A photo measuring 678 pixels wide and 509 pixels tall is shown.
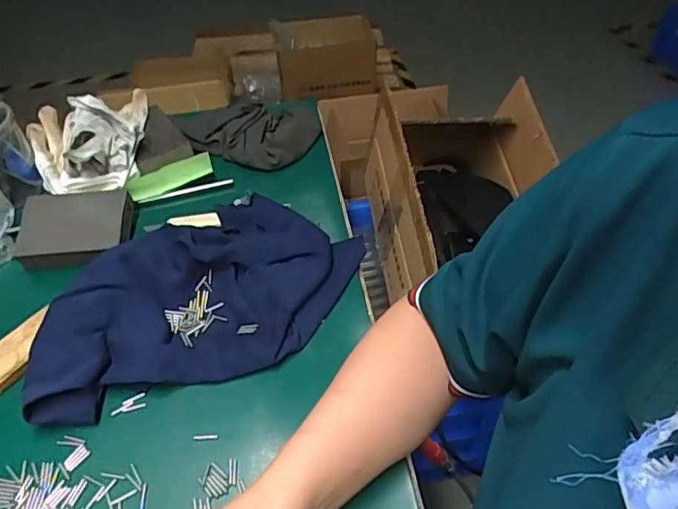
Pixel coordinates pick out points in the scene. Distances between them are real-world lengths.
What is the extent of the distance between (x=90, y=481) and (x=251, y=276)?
195 millimetres

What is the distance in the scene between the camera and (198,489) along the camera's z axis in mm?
367

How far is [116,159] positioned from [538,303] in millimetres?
469

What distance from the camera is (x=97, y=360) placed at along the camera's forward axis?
41.2 cm

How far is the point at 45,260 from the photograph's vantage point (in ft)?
1.674

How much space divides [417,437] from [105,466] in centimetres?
22.2

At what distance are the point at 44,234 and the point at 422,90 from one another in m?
0.788

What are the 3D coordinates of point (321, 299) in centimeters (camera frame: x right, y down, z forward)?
(-1.5, 3.9, 46.5)

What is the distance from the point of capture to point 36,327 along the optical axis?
450mm

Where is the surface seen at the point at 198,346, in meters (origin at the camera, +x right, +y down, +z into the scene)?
(-0.116, 0.076, 0.440)

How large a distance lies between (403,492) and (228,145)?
0.417 meters

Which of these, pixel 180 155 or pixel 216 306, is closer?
pixel 216 306

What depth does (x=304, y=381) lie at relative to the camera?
42.6 centimetres

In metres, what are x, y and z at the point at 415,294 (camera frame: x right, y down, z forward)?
(0.055, 0.029, 0.383)

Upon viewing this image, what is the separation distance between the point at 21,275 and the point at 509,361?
1.489 ft

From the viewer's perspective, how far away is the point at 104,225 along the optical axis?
0.499 m

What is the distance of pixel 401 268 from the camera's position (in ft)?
2.374

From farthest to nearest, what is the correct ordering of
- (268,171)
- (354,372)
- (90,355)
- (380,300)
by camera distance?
(380,300) > (268,171) > (90,355) > (354,372)

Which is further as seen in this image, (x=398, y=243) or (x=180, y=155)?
(x=398, y=243)

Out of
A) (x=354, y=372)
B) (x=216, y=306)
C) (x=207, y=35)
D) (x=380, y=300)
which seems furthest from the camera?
(x=207, y=35)

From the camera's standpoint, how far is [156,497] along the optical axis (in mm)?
365

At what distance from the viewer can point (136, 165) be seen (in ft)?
1.877

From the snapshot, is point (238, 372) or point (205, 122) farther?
point (205, 122)
